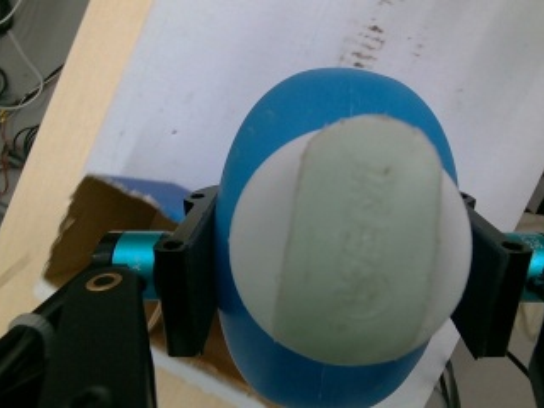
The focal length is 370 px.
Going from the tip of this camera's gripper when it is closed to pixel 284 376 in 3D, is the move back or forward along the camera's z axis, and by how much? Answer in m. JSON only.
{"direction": "back", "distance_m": 0.026}

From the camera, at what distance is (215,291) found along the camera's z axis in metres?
0.094

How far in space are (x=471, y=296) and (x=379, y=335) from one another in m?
0.035

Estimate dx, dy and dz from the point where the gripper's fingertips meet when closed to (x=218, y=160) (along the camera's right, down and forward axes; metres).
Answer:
(-0.080, -0.060, 0.337)

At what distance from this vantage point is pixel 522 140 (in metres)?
0.397

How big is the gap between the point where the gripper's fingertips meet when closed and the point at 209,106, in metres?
0.370

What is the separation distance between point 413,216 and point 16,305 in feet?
2.000

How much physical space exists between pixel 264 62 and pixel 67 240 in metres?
0.283

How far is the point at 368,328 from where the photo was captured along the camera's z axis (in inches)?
2.49

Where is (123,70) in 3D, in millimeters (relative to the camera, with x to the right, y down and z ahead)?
(-184, -166, 467)

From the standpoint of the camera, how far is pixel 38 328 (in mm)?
69

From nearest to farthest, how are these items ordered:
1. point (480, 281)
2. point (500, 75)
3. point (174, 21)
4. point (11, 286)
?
point (480, 281) < point (500, 75) < point (174, 21) < point (11, 286)

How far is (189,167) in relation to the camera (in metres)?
0.455

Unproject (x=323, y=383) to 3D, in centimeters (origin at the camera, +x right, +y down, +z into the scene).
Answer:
(1.2, 4.1, 8.4)

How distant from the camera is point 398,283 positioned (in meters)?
0.061

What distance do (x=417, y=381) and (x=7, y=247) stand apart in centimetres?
56.3

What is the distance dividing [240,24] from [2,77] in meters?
1.133

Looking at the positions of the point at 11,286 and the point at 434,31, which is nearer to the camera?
the point at 434,31

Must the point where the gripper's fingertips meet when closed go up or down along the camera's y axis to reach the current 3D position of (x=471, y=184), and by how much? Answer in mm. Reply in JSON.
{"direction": "up", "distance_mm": 30}

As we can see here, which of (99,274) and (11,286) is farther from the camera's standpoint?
(11,286)

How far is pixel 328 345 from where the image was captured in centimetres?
6.5

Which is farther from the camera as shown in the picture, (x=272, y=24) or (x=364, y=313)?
(x=272, y=24)

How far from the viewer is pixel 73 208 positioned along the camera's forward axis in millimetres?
306

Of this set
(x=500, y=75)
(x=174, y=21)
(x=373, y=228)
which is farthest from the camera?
(x=174, y=21)

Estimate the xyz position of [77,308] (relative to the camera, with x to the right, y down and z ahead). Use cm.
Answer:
(-3.3, 1.8, 6.5)

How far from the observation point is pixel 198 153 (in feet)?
1.487

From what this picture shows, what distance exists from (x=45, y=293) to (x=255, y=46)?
0.416 meters
